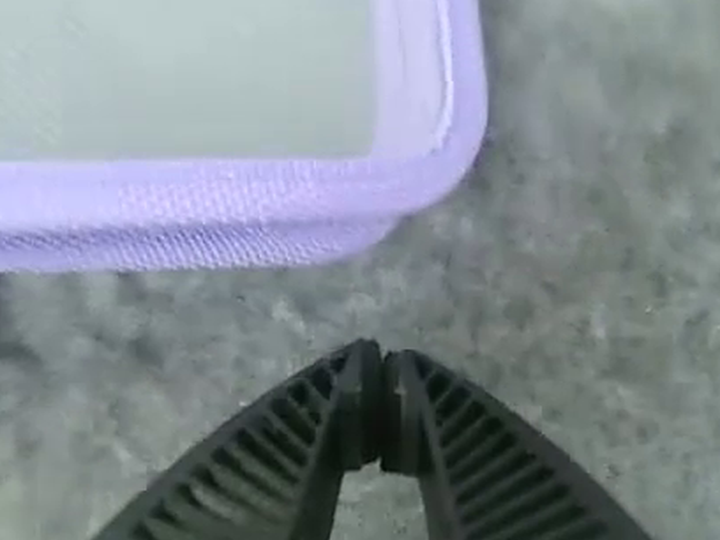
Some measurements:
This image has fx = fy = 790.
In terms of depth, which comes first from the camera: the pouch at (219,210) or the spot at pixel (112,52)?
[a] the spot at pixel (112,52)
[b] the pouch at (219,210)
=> b
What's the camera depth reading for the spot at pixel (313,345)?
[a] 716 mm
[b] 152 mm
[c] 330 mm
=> b
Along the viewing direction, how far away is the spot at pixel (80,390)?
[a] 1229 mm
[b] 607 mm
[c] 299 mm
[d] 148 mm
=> d
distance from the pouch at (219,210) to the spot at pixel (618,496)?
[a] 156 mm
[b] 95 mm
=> b
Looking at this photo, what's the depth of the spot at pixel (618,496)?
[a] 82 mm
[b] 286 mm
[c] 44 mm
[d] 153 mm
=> d
